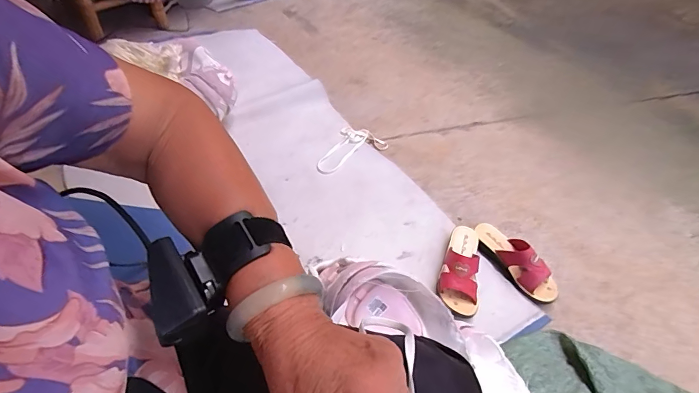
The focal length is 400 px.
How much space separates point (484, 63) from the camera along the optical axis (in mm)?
1645

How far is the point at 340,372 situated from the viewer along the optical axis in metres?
0.212

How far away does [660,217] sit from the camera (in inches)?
44.43

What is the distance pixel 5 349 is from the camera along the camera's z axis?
0.171 metres

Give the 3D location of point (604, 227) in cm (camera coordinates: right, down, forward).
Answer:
(68.5, 8.4, 107.1)

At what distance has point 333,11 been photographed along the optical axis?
1.853 m

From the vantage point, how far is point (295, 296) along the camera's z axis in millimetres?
251

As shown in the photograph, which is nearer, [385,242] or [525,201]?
[385,242]

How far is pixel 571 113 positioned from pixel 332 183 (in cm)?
103.9

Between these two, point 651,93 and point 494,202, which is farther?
point 651,93

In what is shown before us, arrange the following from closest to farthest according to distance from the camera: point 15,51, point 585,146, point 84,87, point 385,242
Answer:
point 15,51 < point 84,87 < point 385,242 < point 585,146

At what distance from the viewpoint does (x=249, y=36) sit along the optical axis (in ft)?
5.393

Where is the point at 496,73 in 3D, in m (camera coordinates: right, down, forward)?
(0.599, -0.499, 1.624)

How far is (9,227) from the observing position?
0.606 ft

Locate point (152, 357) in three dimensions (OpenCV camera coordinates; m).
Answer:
(-0.146, 0.120, 0.296)

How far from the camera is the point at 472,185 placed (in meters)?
1.130

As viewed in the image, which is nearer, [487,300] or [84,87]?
[84,87]

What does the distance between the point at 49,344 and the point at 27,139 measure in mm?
108

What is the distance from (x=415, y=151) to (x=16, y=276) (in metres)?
1.104

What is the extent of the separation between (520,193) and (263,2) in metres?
1.459

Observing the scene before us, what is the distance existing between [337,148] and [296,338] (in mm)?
1001

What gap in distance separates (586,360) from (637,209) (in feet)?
1.942

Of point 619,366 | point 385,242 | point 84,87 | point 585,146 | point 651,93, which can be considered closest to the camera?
point 84,87
